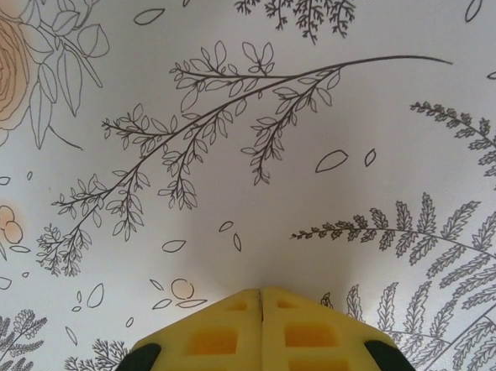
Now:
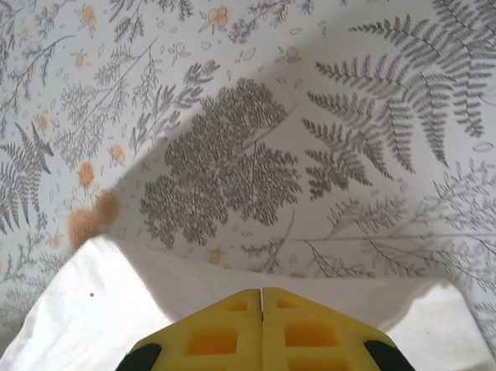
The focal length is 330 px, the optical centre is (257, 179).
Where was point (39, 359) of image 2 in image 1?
out of view
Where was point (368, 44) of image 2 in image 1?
[347, 266]
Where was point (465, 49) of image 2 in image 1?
out of view
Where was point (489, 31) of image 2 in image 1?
out of view
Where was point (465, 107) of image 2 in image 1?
out of view
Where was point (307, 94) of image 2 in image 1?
hidden
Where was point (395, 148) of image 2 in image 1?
out of view
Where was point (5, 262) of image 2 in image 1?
out of view
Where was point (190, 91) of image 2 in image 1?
[9, 366]
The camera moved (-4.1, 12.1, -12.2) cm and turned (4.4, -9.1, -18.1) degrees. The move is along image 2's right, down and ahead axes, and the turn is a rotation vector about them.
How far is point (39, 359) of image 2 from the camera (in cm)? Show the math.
In image 1: out of view, so can't triangulate
Depth by eye ≈ 35.2 cm
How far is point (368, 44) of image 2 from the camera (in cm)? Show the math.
In image 1: (347, 266)
Lens distortion: small
Without the rotation = (347, 266) rotated by (-4.4, 9.1, 18.1) degrees = (370, 333)
Shift in y = 333 - 44 = 289 px
Pixels from centre = 333 - 179 = 154 px
Depth = (focal length × move down - pixels from centre × move ahead) / shift = (330 × 12.1 - 154 × (-12.2)) / 289 = (3993 - (-1878.8)) / 289 = 5871.8 / 289 = 20.3 cm
